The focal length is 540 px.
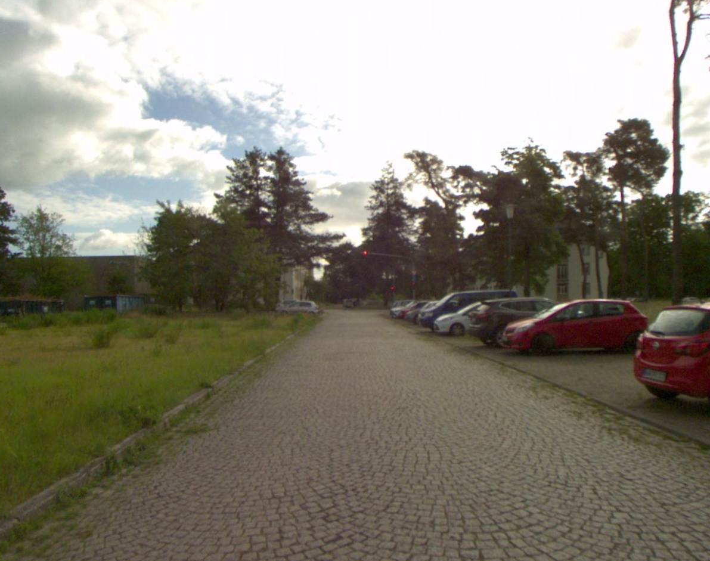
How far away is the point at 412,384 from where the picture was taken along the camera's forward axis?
10.5m

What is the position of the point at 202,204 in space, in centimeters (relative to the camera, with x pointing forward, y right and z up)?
(4761, -1339, 662)

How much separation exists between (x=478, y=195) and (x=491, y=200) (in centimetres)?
129

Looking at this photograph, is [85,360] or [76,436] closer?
[76,436]

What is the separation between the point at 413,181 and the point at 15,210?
57320mm

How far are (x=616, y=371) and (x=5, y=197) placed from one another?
84650mm

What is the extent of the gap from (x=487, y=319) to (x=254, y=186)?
5315 centimetres

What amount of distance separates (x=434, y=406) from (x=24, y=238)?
76.6 meters

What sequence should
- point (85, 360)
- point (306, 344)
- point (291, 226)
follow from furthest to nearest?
point (291, 226), point (306, 344), point (85, 360)

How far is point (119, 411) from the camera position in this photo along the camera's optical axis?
22.8 ft

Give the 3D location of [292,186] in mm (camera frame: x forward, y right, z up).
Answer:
(71849, -8299, 12223)

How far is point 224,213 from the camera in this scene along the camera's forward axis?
154 ft

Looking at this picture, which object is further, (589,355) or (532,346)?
(589,355)

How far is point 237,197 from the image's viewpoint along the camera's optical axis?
69737mm

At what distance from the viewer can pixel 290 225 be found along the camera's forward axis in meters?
77.0

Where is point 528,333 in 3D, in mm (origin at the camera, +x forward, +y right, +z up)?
(14537, 4616, -1438)

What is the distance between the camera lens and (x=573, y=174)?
2995 inches

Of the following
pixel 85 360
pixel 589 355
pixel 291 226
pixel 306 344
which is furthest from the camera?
pixel 291 226

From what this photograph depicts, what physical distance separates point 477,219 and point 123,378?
4089 cm

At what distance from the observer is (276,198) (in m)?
73.1

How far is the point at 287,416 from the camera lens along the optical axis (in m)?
7.63

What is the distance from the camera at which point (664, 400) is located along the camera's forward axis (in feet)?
23.9

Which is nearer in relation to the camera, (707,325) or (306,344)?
(707,325)
